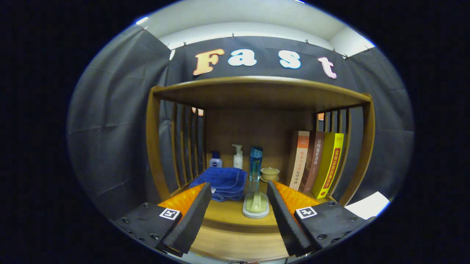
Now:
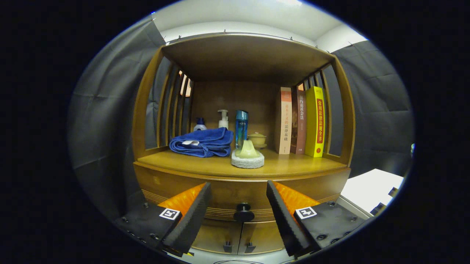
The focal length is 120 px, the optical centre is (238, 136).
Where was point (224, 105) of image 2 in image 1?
[238, 136]
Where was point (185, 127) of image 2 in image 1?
[201, 159]
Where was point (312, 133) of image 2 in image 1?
[321, 179]
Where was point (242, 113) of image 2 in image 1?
[256, 151]
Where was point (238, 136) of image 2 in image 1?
[252, 174]
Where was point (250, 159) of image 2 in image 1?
[257, 214]
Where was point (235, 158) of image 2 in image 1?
[245, 212]
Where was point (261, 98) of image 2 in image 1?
[277, 129]
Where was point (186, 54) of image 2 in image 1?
[188, 95]
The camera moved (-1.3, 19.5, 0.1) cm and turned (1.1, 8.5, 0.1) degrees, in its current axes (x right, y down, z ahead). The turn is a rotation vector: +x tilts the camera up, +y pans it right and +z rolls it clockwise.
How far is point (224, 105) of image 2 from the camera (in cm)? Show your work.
In image 1: (238, 136)
Lens distortion: too large to triangulate
Depth by eye ~ 58.3 cm
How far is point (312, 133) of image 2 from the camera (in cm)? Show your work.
In image 1: (321, 179)
Lens distortion: too large to triangulate
Depth by eye ~ 36.2 cm
